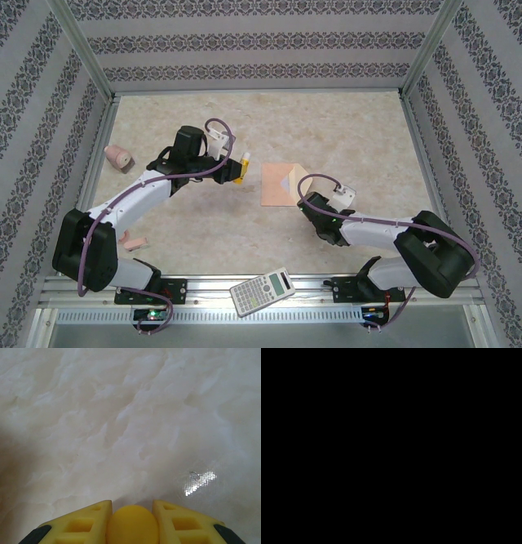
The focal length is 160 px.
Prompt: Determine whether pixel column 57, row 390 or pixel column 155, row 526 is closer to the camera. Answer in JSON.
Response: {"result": "pixel column 155, row 526"}

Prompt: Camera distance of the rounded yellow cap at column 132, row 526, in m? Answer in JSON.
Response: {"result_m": 0.08}

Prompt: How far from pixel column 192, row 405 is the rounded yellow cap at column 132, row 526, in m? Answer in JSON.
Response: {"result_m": 0.09}

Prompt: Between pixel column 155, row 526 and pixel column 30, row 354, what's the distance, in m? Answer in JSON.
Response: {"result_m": 0.22}

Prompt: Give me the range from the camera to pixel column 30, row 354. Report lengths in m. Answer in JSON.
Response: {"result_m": 0.18}

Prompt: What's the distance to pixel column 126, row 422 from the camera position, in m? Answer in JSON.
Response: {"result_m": 0.13}

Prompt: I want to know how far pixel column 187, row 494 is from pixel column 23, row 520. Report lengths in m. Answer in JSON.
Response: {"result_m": 0.12}

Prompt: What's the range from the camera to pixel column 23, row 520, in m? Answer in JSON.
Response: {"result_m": 0.11}

